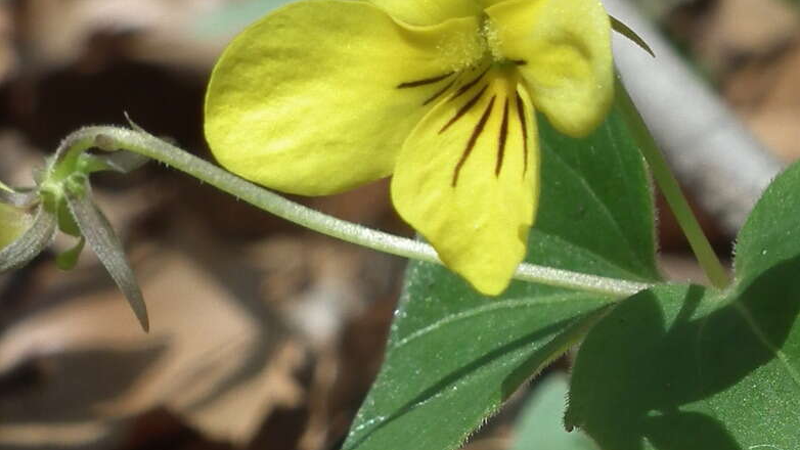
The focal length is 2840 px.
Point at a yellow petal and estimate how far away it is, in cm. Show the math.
Position in the image: (328, 93)
Endpoints: (208, 137), (482, 37)
Span in pixels = √((482 − 208)² + (137 − 37)²) = 292 px
Actual span ≈ 1.1 cm
Distance = focal length × actual span / span in pixels = 2840 × 1.1 / 292 = 10.7 cm
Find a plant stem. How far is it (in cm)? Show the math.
Position in the image: (324, 219)
Endpoints: (73, 135), (638, 289)
Span in pixels = √((638 − 73)² + (289 − 135)²) = 586 px
Actual span ≈ 2.3 cm
Distance = focal length × actual span / span in pixels = 2840 × 2.3 / 586 = 11.1 cm
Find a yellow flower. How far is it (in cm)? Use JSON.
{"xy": [442, 75], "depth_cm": 11.1}
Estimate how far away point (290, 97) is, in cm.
10.9
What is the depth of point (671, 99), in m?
0.162
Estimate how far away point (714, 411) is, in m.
0.111
